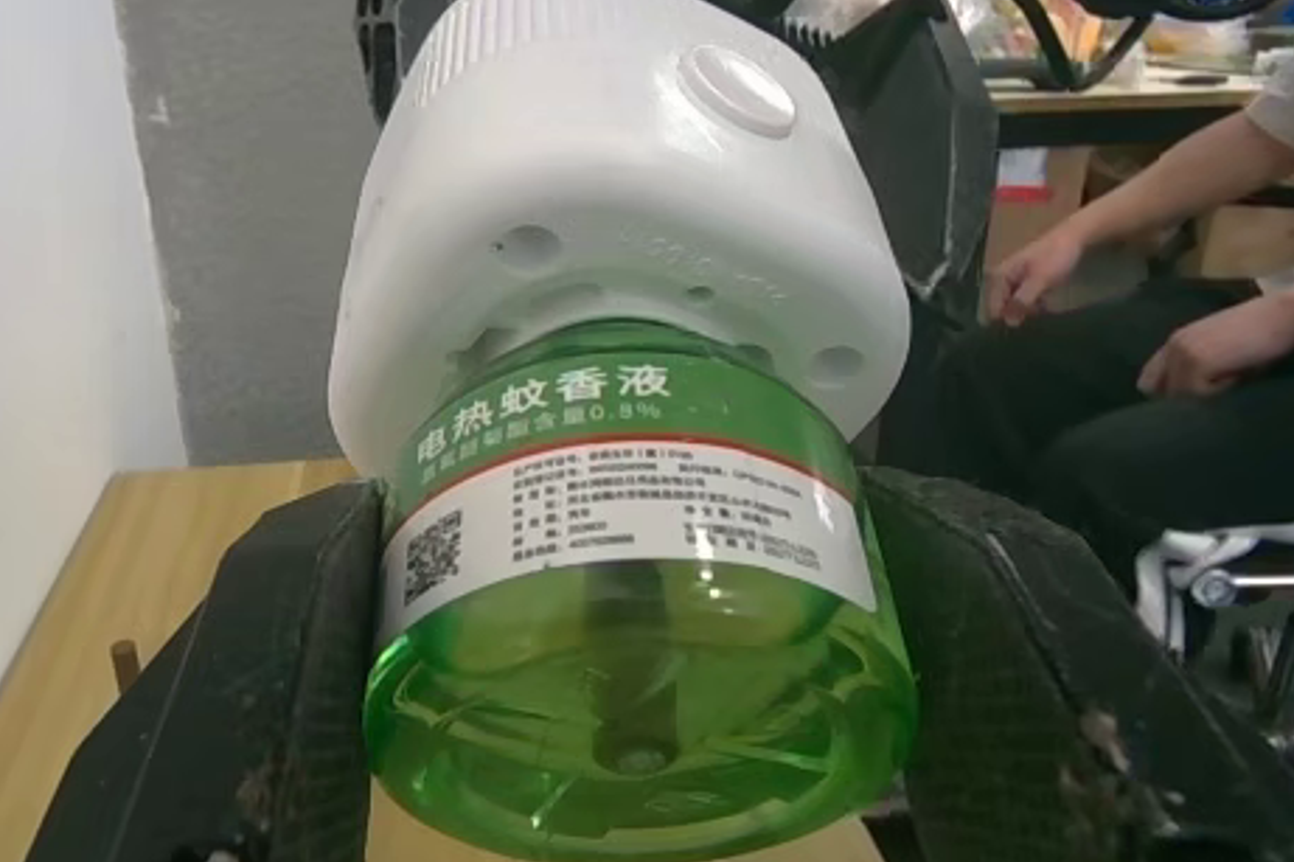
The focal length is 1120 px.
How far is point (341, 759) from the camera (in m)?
0.073
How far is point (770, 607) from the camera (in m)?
0.070
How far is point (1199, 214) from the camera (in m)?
1.015
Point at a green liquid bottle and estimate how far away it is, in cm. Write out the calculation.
Pixel: (647, 666)
Endpoints: (385, 593), (888, 593)
Size in pixels = 888 - 385 = 503 px
Physical size: about 3.4 cm
Distance = focal length * physical size / size in pixels = 1120 * 3.4 / 503 = 7.6 cm
